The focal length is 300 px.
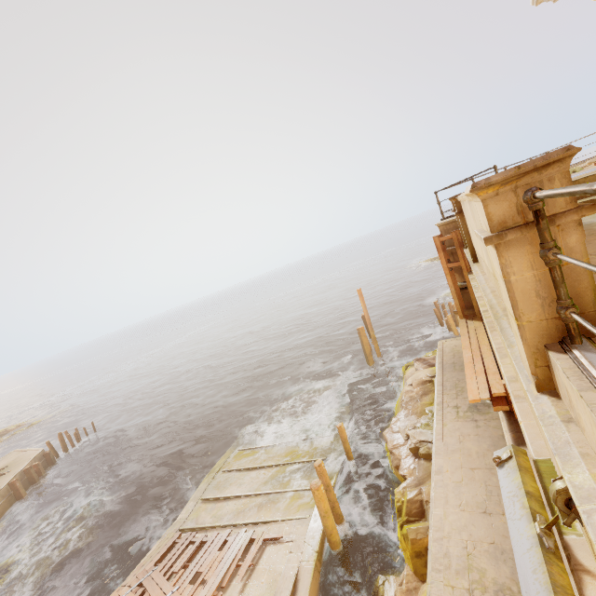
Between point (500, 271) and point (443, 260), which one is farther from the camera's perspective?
point (443, 260)

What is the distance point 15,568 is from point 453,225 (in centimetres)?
2436

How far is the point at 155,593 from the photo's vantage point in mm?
8883

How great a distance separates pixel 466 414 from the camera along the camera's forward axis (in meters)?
8.27

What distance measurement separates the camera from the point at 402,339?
82.5ft

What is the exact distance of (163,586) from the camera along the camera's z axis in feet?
29.8

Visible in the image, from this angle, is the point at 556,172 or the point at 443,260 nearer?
the point at 556,172

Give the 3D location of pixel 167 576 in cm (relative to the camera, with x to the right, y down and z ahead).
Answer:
(-417, 888, 949)

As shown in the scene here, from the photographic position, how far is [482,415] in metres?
8.00

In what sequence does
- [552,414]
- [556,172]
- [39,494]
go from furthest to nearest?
1. [39,494]
2. [552,414]
3. [556,172]

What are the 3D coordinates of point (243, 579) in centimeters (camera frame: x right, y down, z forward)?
(-159, 821, 869)

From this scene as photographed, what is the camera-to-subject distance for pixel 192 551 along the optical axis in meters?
10.3

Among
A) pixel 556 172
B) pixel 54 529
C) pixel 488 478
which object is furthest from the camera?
pixel 54 529

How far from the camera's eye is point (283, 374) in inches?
1086

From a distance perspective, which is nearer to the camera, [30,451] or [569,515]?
[569,515]

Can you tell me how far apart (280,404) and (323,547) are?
1118 centimetres

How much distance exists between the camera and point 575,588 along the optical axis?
327 cm

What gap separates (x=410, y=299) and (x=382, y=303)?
13.6 feet

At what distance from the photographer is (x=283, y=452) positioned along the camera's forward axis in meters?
14.8

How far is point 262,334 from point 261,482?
118 ft

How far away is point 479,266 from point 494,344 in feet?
7.09

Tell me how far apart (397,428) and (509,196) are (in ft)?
36.7

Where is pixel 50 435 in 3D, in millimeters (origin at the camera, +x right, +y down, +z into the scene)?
(-31139, 17300, 37531)
